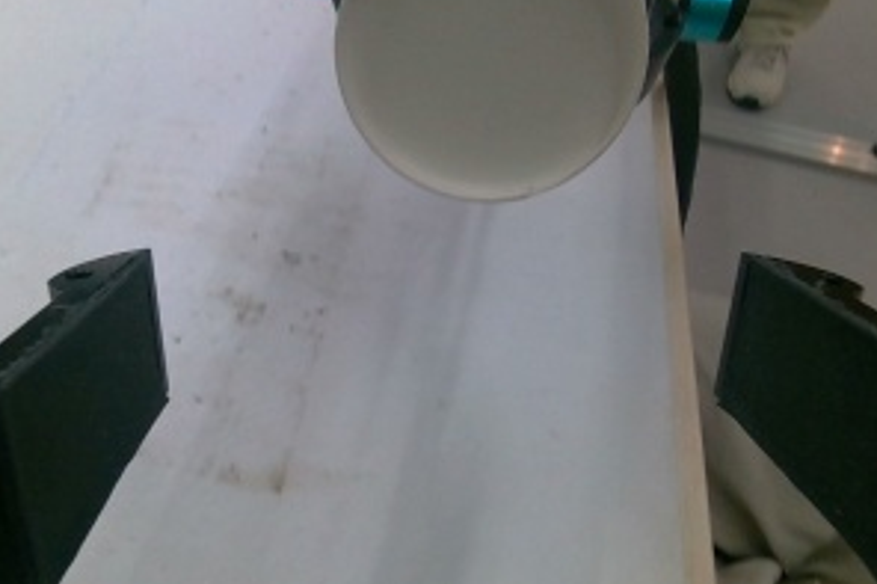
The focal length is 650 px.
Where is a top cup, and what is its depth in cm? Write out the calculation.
Pixel: (493, 34)
Endpoints: (336, 59), (644, 59)
Apparent size = 644 − 336 = 308 px
True size ≈ 5.4 cm
Distance = focal length × true size ÷ apparent size = 650 × 5.4 ÷ 308 = 11.4 cm
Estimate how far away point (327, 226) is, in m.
0.294
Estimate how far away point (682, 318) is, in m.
0.274
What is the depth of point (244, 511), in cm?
21.9
